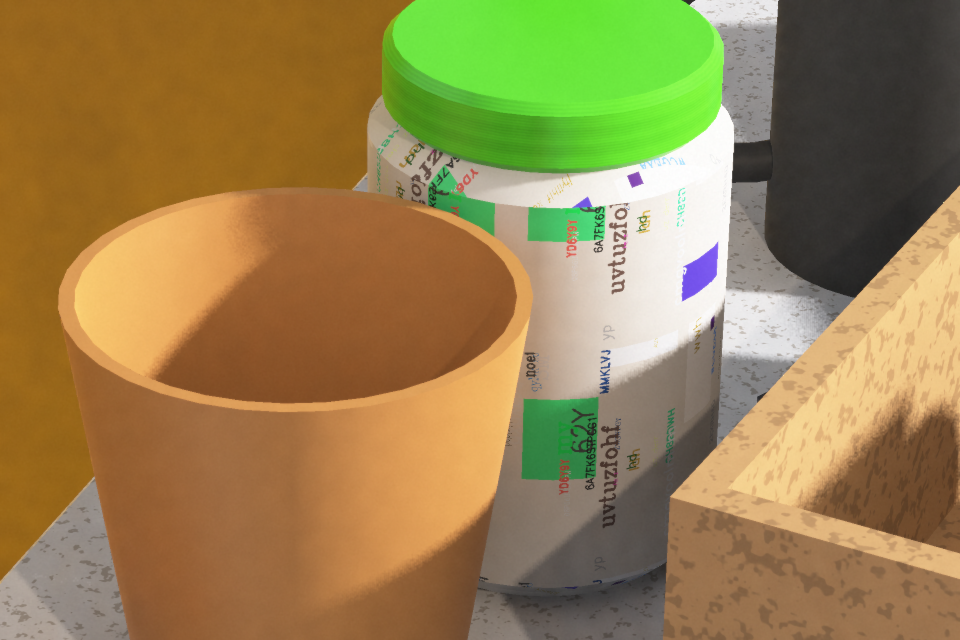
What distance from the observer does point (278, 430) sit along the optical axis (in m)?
0.613

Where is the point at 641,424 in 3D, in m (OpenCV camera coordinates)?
(0.032, 0.021, 0.704)

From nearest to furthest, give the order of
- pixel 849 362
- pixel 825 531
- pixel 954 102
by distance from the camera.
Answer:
pixel 825 531 → pixel 849 362 → pixel 954 102

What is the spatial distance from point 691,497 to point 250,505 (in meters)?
0.078

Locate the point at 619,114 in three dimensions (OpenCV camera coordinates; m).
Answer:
(0.027, -0.039, 0.671)

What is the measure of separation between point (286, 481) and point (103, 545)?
129mm

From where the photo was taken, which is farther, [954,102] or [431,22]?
[954,102]

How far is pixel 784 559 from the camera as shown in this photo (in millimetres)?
610

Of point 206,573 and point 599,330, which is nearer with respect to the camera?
point 206,573

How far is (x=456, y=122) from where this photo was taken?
67.6cm

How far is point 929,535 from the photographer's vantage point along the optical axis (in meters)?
0.741

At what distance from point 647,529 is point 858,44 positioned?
5.98 inches

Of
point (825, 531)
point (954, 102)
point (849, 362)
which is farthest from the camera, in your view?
point (954, 102)

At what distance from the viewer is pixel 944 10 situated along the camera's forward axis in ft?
2.629

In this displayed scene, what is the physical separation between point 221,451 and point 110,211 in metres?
0.952

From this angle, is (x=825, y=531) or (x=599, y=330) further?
(x=599, y=330)

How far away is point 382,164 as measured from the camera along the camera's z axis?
69.4 cm

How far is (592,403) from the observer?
69.7 cm

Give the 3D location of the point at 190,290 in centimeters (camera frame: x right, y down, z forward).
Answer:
(-5.7, -0.6, 68.4)

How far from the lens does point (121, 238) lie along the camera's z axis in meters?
0.668

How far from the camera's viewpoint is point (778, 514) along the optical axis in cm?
61.2

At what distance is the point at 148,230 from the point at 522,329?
8.2cm

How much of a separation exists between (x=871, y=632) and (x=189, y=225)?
0.161 m
